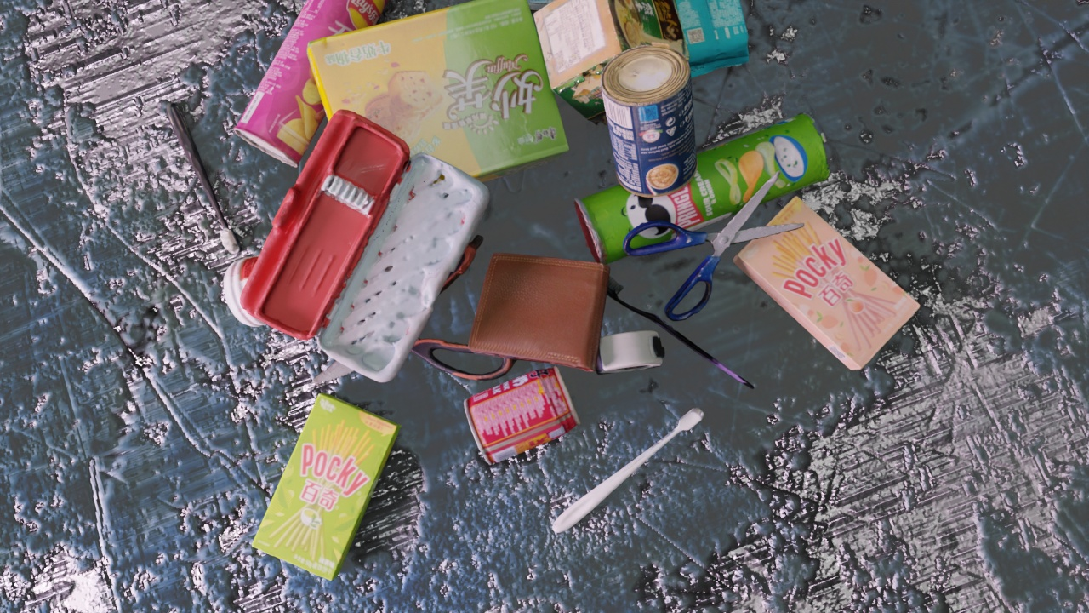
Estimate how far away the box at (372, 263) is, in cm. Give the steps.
Edges: (460, 170), (317, 381)
Real span parallel to the image plane ≈ 22.5 cm
Apparent span = sqrt((460 - 317)^2 + (381 - 170)^2) = 255 px
Focal length ≈ 780 px
Depth = focal length * real span / apparent span = 780 * 22.5 / 255 = 68.8 cm
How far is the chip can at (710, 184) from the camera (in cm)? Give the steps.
Edges: (584, 236), (825, 142)
Real span parallel to the image plane ≈ 24.7 cm
Apparent span = sqrt((825 - 584)^2 + (236 - 142)^2) = 259 px
Depth = focal length * real span / apparent span = 780 * 24.7 / 259 = 74.4 cm
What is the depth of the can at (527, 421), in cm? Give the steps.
Edges: (472, 434), (569, 394)
Real span parallel to the image plane ≈ 9.7 cm
Apparent span = sqrt((569 - 472)^2 + (434 - 394)^2) = 105 px
Depth = focal length * real span / apparent span = 780 * 9.7 / 105 = 72.1 cm
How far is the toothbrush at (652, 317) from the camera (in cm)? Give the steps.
Edges: (608, 281), (750, 388)
Real span parallel to the image plane ≈ 17.3 cm
Apparent span = sqrt((750 - 608)^2 + (388 - 281)^2) = 178 px
Depth = focal length * real span / apparent span = 780 * 17.3 / 178 = 75.8 cm
